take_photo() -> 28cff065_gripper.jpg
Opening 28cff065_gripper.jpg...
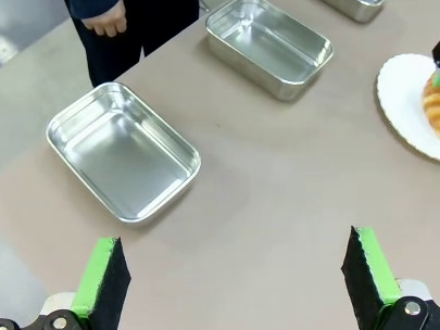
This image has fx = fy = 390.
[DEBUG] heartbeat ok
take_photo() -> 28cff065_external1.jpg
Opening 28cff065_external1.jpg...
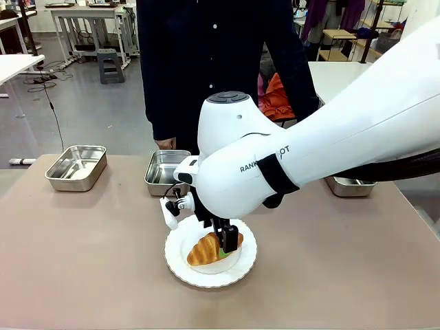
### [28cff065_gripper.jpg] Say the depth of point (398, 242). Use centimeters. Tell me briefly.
50.1cm or so.

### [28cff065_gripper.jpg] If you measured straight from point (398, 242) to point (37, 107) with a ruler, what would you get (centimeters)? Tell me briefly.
About 151.5cm apart.

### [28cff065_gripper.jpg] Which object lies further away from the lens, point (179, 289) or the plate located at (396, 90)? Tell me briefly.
It would be the plate located at (396, 90).

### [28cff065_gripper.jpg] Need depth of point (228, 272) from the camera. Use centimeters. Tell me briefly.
Its depth is about 46.4cm.

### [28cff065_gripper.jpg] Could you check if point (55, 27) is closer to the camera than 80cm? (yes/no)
no

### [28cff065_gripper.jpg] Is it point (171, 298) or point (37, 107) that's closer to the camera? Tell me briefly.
Point (171, 298) is in front.

